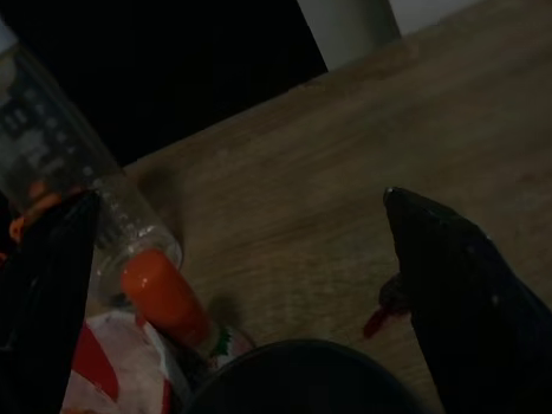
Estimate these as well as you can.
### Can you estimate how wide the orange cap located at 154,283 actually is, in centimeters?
2.7 centimeters

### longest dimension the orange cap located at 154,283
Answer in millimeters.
57 millimeters

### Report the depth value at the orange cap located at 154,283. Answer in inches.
9.3 inches

